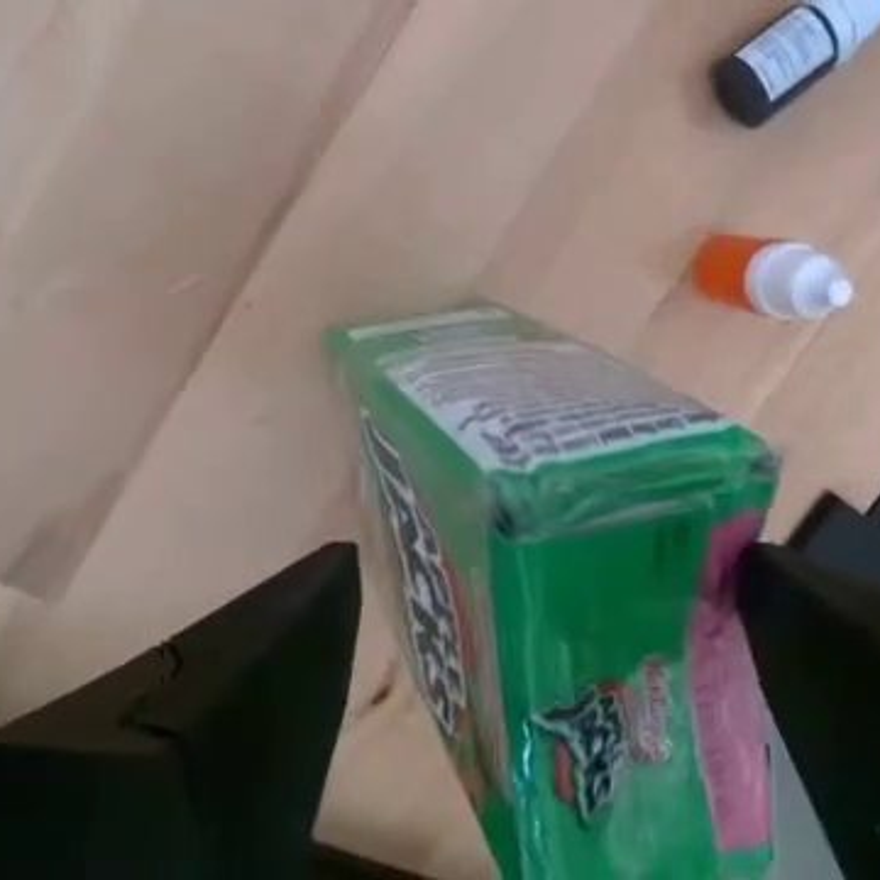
Is 10 millimeters more than the distance from the fingertips to the green packet near <570, 492>? Format: JSON Answer: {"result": false}
